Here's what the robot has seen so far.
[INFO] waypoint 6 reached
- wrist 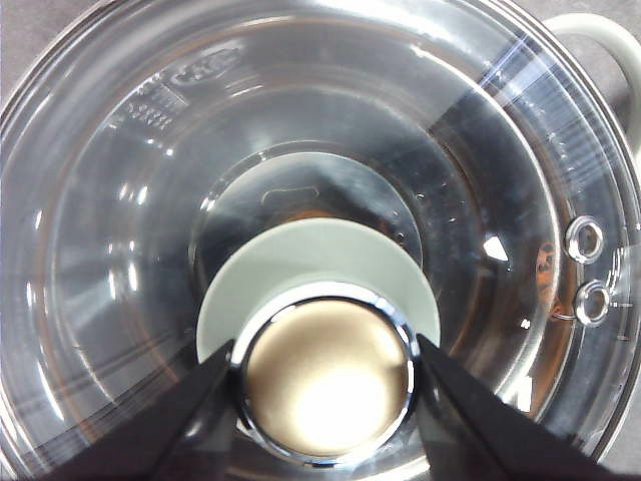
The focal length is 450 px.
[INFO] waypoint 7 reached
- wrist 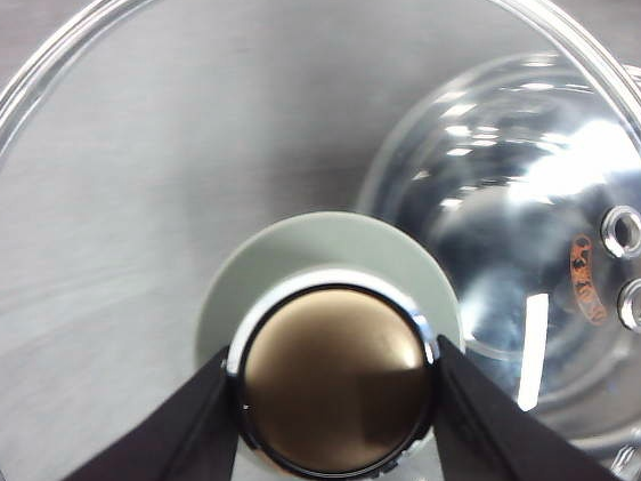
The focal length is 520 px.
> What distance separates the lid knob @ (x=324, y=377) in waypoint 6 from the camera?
10.2 cm
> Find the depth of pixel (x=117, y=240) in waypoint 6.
21.3 cm
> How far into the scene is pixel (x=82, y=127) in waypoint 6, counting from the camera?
16.0 cm
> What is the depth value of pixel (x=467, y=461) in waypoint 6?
8.4 cm
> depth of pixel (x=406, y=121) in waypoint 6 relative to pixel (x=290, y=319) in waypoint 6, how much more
13.1 cm
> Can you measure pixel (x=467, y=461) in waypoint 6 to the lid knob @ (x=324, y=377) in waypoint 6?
3.4 cm
